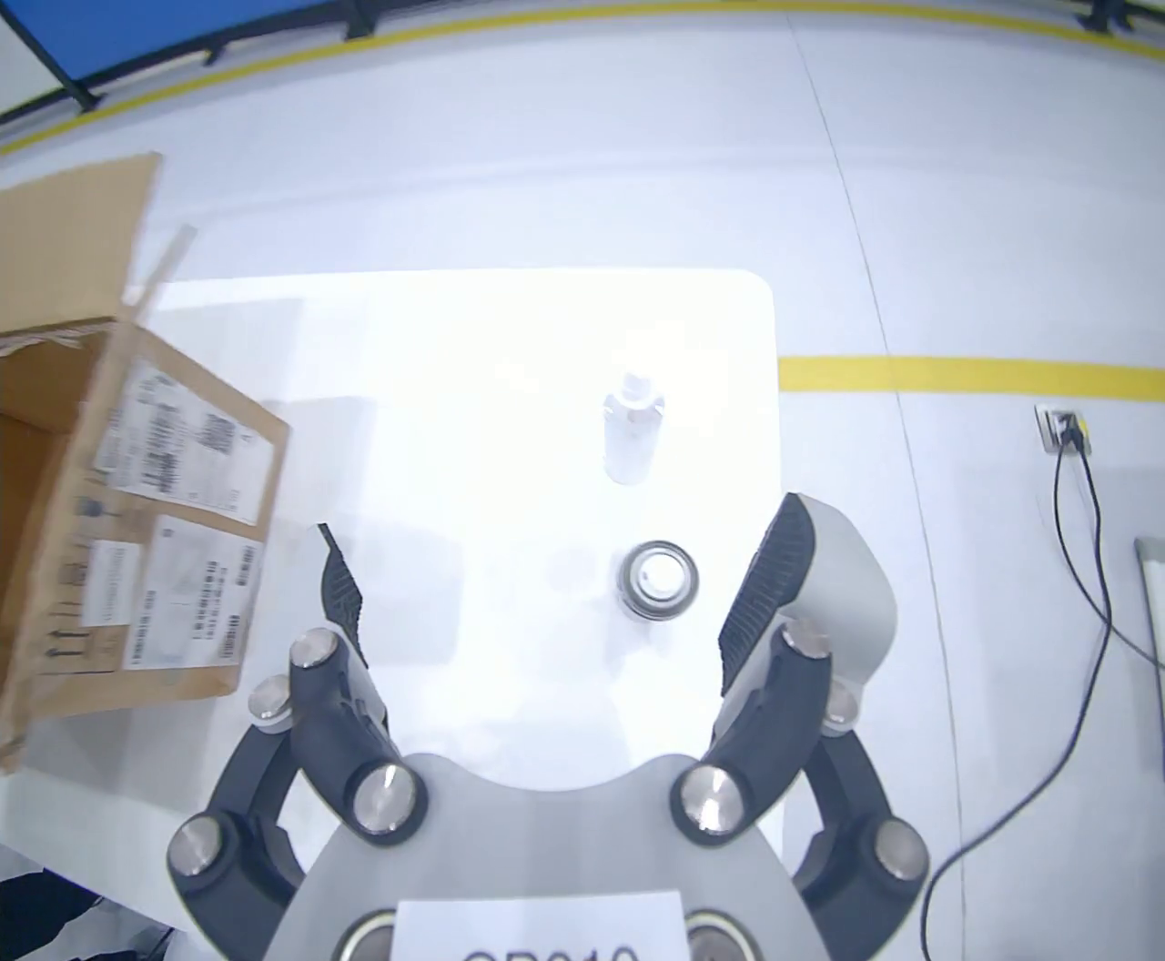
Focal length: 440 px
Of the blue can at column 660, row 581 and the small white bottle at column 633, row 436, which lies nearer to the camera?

blue can

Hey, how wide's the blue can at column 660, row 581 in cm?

4.3

